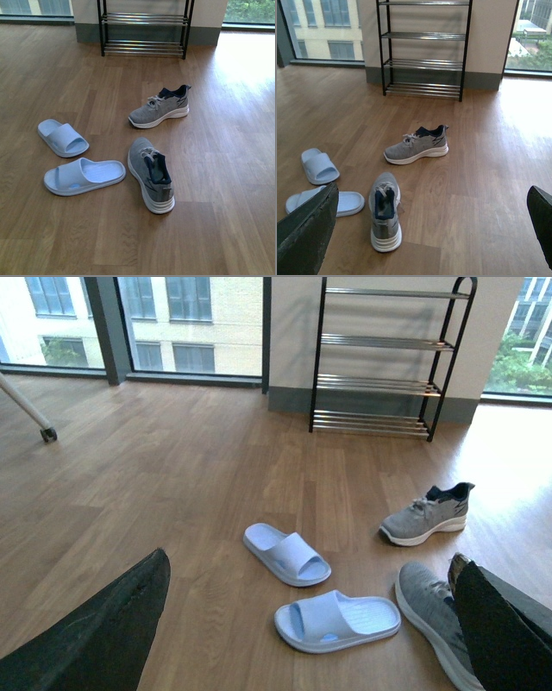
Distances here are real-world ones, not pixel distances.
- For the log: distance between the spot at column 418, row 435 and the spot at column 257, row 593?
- ~1011 millimetres
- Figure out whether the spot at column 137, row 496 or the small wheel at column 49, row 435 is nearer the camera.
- the spot at column 137, row 496
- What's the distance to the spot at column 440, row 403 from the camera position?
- ~1361 millimetres
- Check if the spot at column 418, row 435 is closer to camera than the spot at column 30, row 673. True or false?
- false
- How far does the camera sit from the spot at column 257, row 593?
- ~719 millimetres
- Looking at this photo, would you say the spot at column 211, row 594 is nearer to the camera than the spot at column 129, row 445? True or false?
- true
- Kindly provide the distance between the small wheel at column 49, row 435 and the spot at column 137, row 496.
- ~588 millimetres
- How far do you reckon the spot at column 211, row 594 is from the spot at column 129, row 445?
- ~817 millimetres
